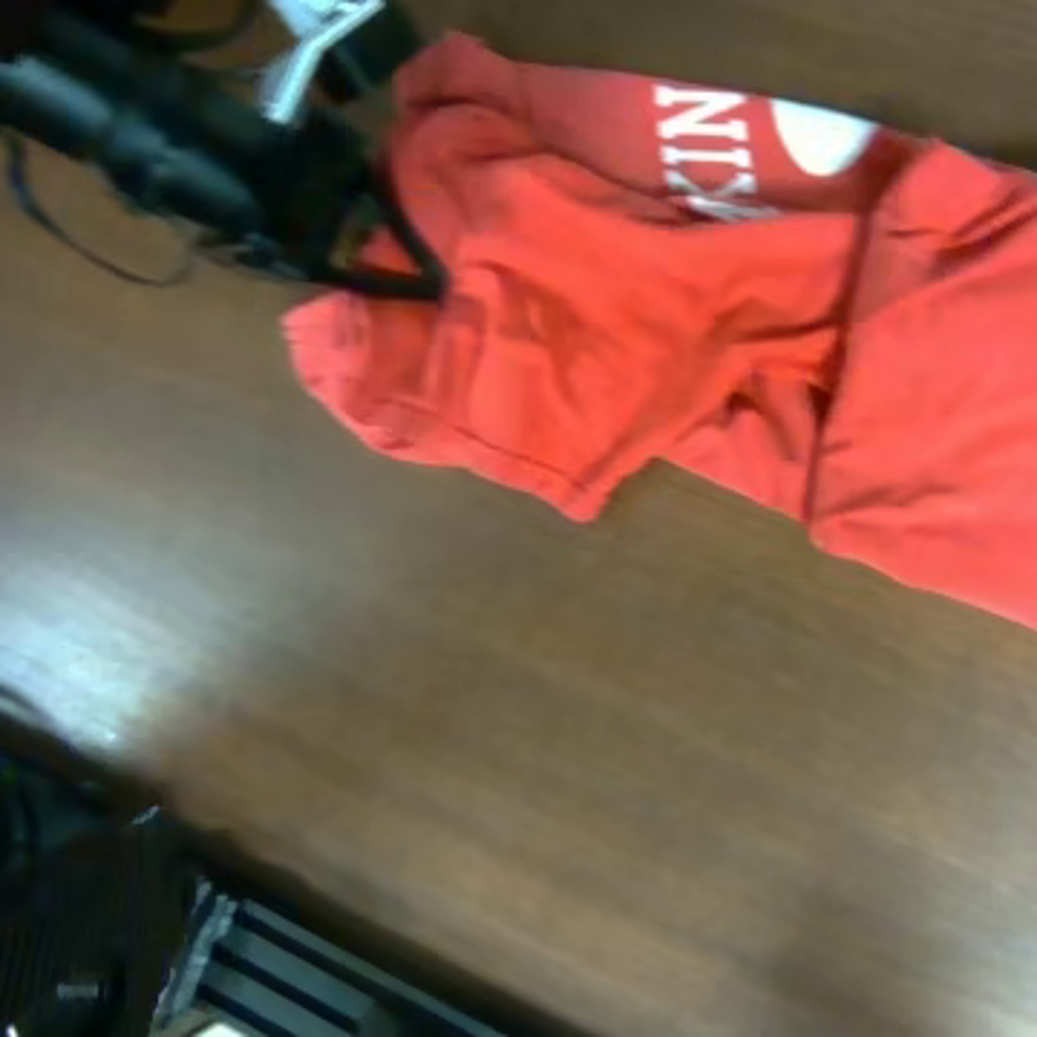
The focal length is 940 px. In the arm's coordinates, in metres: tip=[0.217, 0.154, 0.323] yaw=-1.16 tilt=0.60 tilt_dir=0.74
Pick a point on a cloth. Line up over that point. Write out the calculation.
Cloth: pixel (784, 301)
Going straight down, the gripper lands at: (777, 692)
Offset right in the picture: about 0.006 m
Offset up in the picture: about 0.175 m
Picture right, in the arm's axes = (cos(yaw), sin(yaw)) = (cos(-1.16), sin(-1.16)) = (0.399, -0.917)
Picture up, in the arm's axes = (-sin(yaw), cos(yaw)) = (0.917, 0.399)
Move = offset right * picture right + offset up * picture up = 0.006 * (0.399, -0.917) + 0.175 * (0.917, 0.399) = (0.163, 0.064) m
New position = tip + move = (0.217, 0.154) + (0.163, 0.064) = (0.380, 0.218) m
Length of the move = sqrt(0.163^2 + 0.064^2) = 0.175 m
Already lined up (within 0.02 m)? 0.175 >= 0.02, so no
